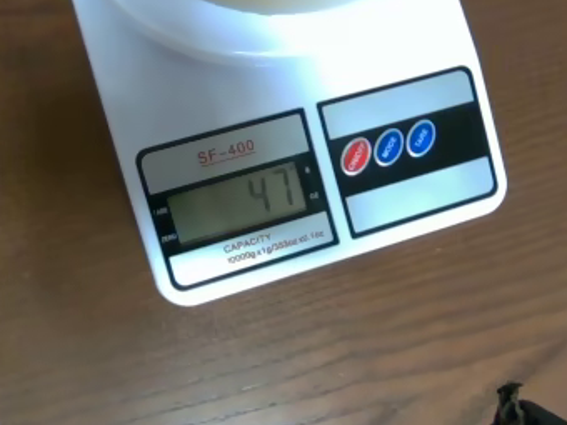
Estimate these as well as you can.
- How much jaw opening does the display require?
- Approx. 2.0 centimetres.
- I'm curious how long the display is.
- Approx. 5.0 centimetres.
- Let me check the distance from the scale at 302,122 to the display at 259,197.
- Approx. 3.4 centimetres.
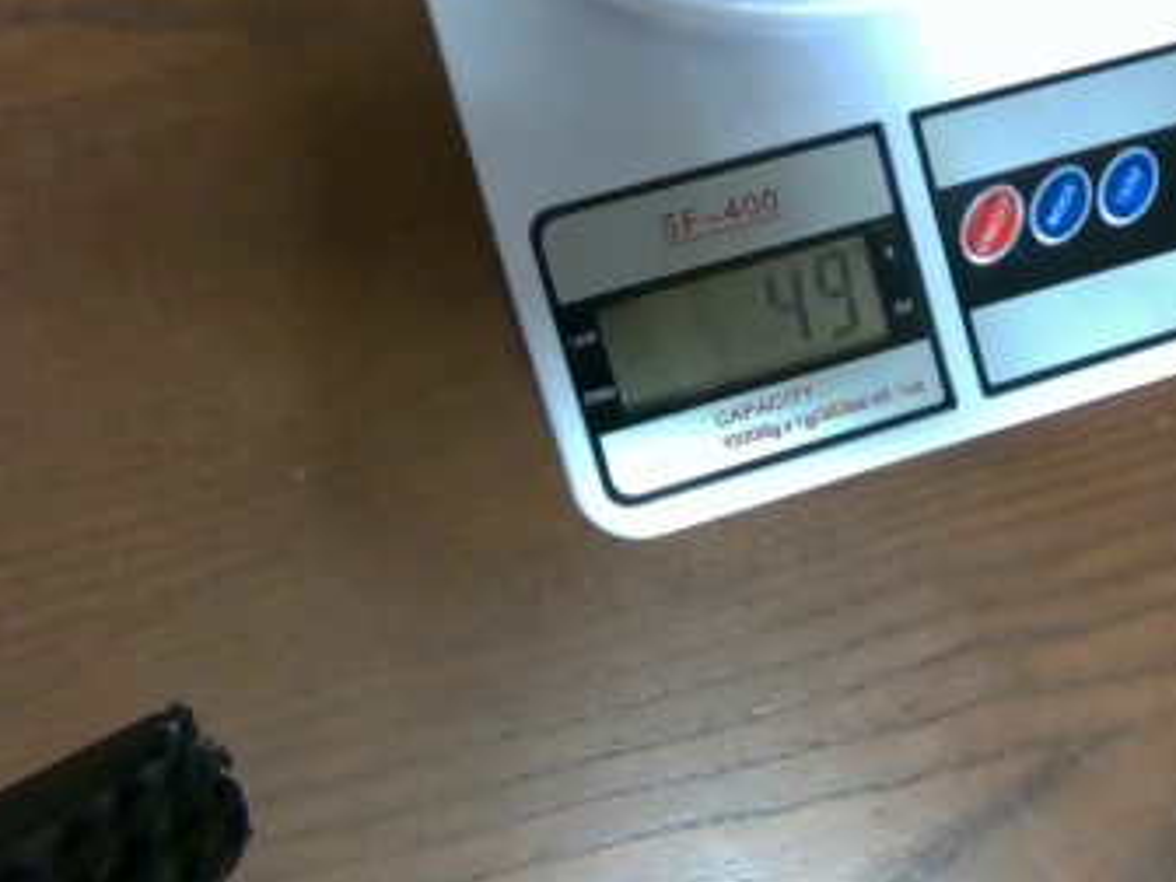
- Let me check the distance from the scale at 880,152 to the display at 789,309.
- Approx. 3.4 centimetres.
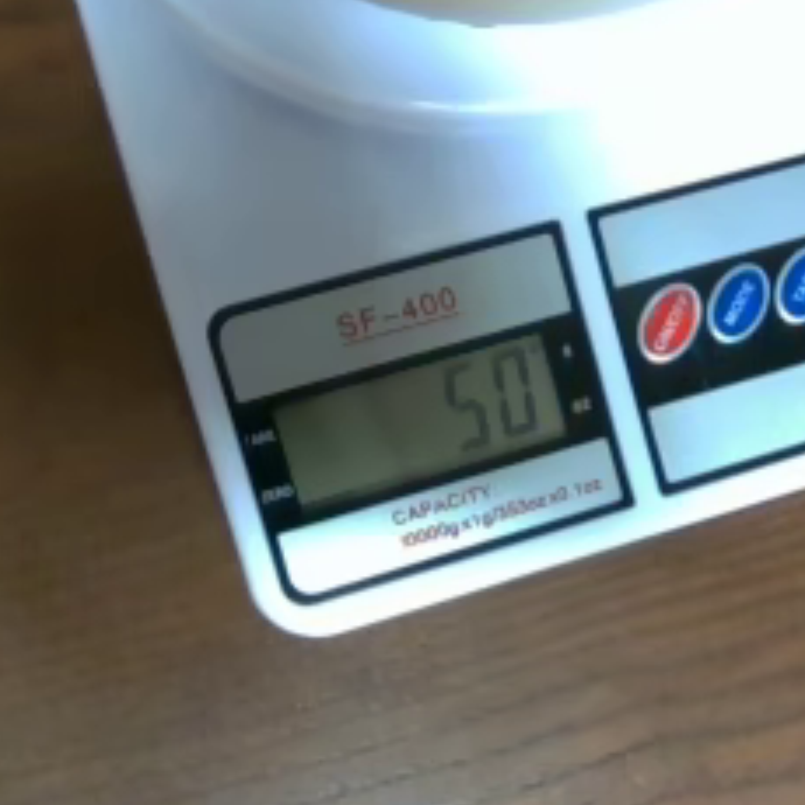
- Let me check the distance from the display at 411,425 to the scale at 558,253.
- Approx. 4.2 centimetres.
